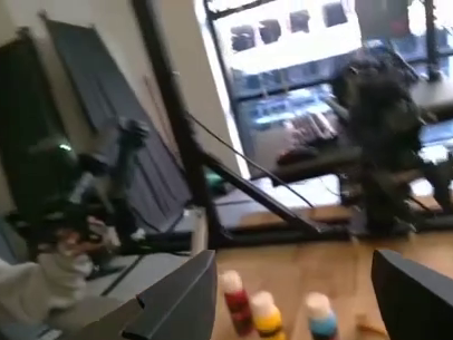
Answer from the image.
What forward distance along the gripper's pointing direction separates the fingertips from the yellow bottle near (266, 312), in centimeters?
27.7 centimeters
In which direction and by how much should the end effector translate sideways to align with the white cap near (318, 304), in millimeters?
right 48 millimeters
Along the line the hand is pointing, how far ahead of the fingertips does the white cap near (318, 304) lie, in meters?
0.255 meters
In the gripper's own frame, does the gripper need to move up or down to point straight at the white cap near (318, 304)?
down
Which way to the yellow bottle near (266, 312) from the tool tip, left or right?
left
